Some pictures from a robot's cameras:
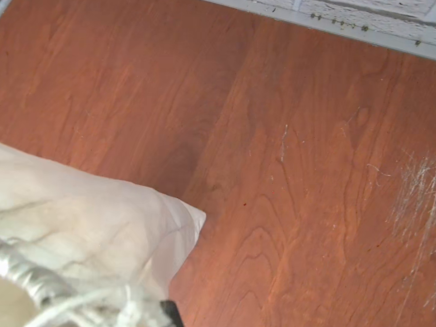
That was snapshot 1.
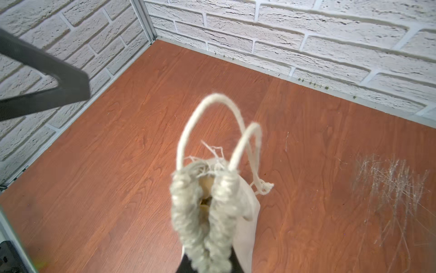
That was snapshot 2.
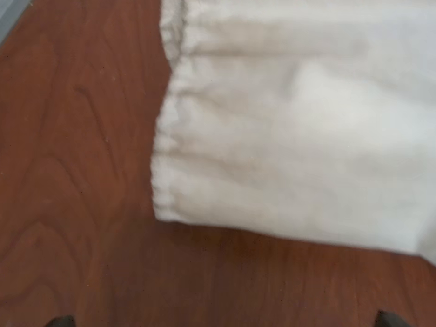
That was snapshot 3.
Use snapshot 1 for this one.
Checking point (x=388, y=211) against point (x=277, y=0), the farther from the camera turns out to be point (x=277, y=0).
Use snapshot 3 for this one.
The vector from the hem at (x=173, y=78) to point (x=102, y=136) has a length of 3 inches.
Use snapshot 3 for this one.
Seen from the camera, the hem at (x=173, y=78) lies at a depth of 6 inches.
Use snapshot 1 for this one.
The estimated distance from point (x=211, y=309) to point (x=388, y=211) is 10 inches.
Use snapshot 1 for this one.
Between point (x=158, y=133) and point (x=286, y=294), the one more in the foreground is point (x=286, y=294).
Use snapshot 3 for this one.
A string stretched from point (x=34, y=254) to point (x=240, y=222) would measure 4 inches.
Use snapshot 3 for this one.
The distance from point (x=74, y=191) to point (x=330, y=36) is 6 inches.
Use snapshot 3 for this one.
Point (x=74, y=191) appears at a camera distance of 7 inches.
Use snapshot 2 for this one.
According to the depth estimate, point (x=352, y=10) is 12 inches from the camera.
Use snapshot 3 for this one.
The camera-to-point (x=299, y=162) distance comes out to 5 inches.
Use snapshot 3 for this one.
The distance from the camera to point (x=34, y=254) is 7 inches.
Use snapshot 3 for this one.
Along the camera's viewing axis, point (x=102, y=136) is 8 inches out.
